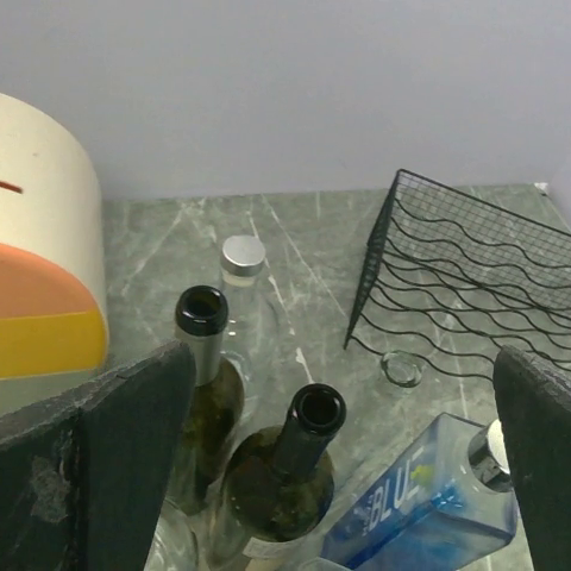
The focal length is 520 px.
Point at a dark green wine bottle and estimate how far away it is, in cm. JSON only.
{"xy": [201, 309], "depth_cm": 28.6}
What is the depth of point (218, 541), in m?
0.37
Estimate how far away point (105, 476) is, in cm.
9.8
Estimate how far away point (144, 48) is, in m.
0.56
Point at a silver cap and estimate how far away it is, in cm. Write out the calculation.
Position in the image: (243, 252)
Opposite edges: (221, 256), (264, 256)
Size in the image = 264 - 221 = 43 px
True size: about 3.2 cm
Depth = focal length * true size / size in the image = 520 * 3.2 / 43 = 38.7 cm
